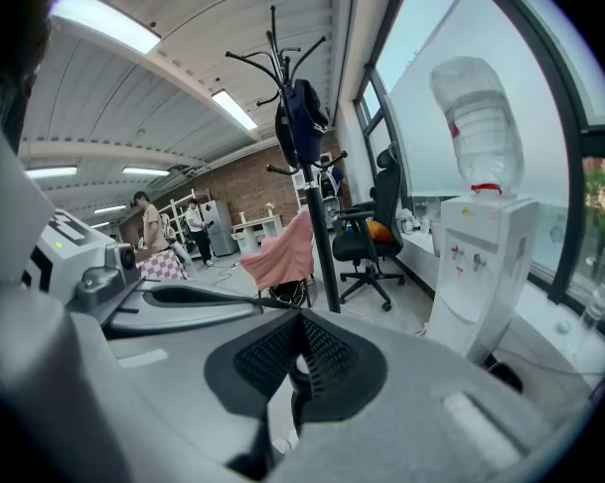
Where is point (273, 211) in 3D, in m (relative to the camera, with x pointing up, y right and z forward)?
(0.762, -0.740, 3.725)

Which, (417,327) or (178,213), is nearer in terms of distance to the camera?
(417,327)

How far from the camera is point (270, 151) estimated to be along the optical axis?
3279 millimetres

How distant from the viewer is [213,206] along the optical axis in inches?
127.95

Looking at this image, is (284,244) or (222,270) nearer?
(284,244)

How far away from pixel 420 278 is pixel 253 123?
325.0 centimetres

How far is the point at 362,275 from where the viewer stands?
1365 mm

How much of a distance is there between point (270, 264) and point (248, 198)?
118.67 inches

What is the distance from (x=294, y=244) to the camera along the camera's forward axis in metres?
1.146

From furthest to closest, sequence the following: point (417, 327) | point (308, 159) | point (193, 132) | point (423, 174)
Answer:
point (193, 132) > point (423, 174) > point (417, 327) > point (308, 159)

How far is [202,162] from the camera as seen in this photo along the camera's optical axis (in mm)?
3302

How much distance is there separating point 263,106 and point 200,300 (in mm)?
3287

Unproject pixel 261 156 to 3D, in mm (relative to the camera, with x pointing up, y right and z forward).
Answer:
(2132, -1024, 3326)

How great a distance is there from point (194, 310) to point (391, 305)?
4.447 feet

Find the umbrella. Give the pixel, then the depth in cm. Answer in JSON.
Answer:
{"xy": [304, 118], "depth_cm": 34.6}

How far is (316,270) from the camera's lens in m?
1.965

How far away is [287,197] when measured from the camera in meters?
3.597

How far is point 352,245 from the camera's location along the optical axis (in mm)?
1124
